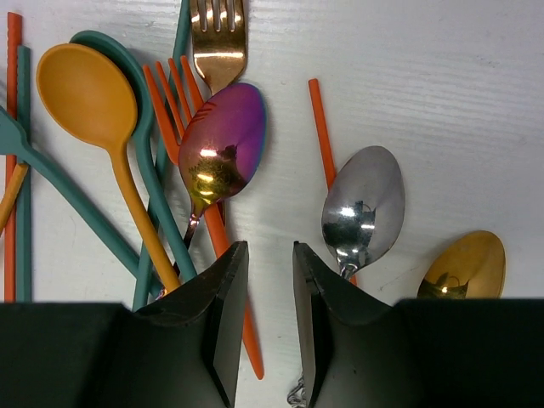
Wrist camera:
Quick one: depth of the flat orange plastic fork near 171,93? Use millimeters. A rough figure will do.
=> Approximately 146 mm.
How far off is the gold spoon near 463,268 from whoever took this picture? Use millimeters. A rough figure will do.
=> Approximately 148 mm.
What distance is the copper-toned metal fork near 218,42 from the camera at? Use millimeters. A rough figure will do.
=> Approximately 139 mm.
